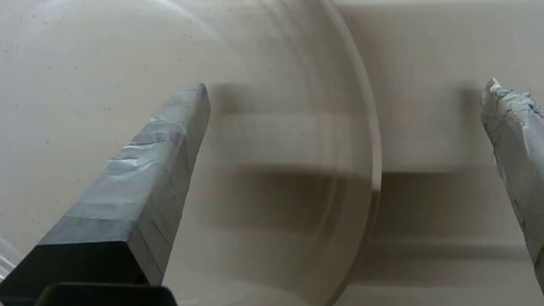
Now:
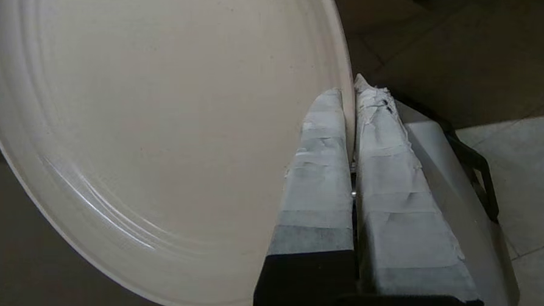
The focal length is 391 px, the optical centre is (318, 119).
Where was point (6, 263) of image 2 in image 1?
out of view
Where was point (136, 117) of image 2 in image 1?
out of view
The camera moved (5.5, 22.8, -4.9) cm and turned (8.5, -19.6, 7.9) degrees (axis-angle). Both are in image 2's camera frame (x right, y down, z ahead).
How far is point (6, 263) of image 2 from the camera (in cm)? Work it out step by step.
Match in image 1: out of view, so can't triangulate
Depth ≈ 80.1 cm
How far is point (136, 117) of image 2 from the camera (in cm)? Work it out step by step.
Match in image 1: out of view, so can't triangulate
Depth ≈ 19.7 cm
